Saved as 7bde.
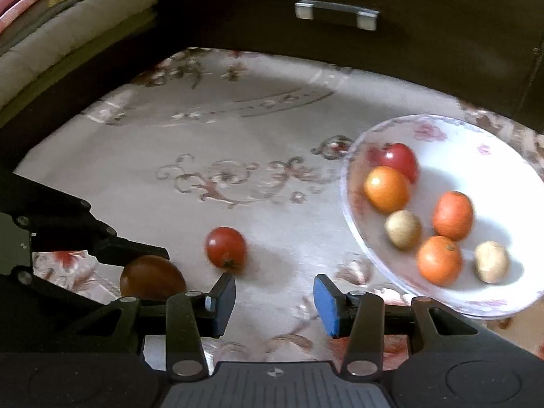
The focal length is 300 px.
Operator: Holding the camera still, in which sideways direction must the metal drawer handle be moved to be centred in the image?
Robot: left
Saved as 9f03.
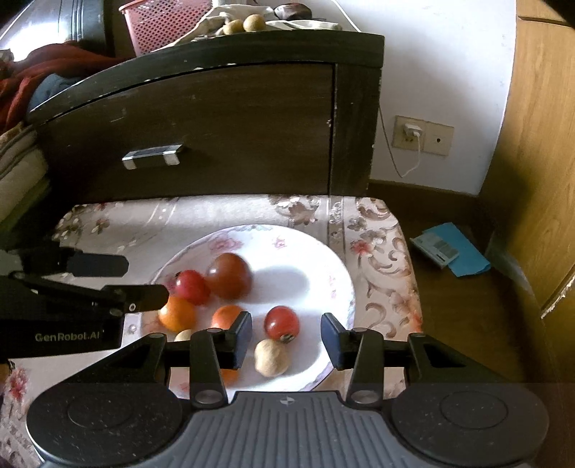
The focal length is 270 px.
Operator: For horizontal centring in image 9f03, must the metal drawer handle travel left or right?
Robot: right
